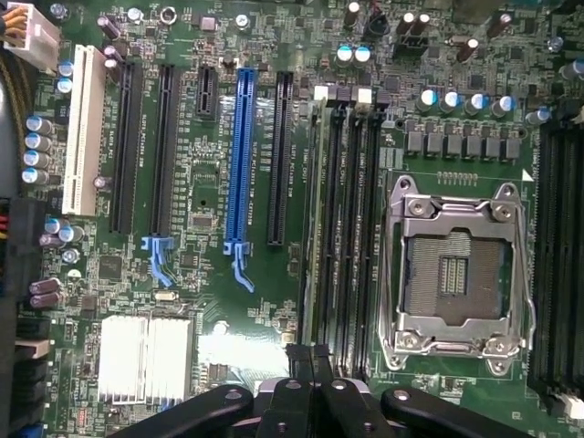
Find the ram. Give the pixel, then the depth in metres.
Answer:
[316, 229], 0.189 metres

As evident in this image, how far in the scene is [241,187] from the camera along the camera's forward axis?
18.5 centimetres

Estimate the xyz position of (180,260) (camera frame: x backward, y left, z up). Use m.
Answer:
(-0.190, 0.059, -0.020)

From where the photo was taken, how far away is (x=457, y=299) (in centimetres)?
18.8

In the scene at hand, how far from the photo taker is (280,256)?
0.190 metres

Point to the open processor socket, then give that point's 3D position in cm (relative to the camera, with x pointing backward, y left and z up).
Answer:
(451,274), at (-18.8, -8.4, -2.7)

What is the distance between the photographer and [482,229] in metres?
0.184

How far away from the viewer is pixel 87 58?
0.586ft

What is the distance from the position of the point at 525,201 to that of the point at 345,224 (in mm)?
99

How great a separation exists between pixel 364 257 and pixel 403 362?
2.33 inches

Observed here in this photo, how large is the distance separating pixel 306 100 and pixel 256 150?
3.7 centimetres

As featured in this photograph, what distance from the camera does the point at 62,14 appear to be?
192 millimetres

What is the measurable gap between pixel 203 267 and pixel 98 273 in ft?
0.187

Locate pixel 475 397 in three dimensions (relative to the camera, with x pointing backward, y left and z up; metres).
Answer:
(-0.189, -0.098, -0.093)

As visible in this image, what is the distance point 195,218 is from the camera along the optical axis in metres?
0.191

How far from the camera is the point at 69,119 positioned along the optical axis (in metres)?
0.178
